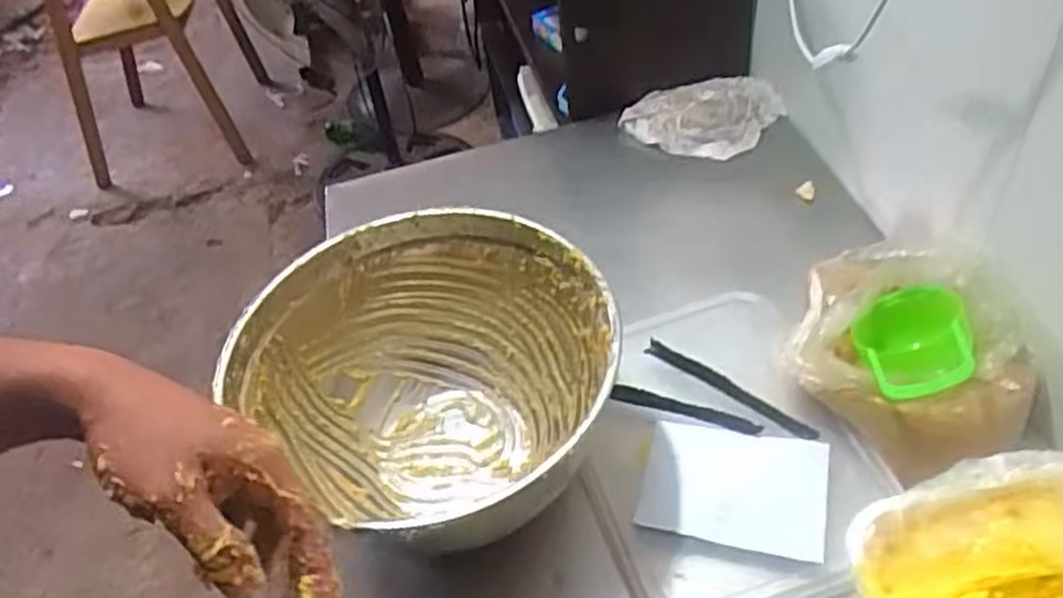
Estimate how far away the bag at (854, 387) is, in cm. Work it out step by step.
Opposite edges: (786, 364), (1036, 363)
True span ≈ 21.6 cm
Apparent span = √((1036 − 786)² + (364 − 363)²) = 250 px
Focal length ≈ 810 px
Depth = focal length × true span / apparent span = 810 × 21.6 / 250 = 70.0 cm
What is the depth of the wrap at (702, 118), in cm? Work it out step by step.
Opposite edges: (625, 133), (781, 99)
True span ≈ 21.1 cm
Apparent span = √((781 − 625)² + (133 − 99)²) = 160 px
Depth = focal length × true span / apparent span = 810 × 21.1 / 160 = 106.8 cm
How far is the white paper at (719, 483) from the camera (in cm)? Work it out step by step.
Opposite edges: (642, 480), (827, 503)
True span ≈ 15.7 cm
Apparent span = √((827 − 642)² + (503 − 480)²) = 186 px
Depth = focal length × true span / apparent span = 810 × 15.7 / 186 = 68.4 cm
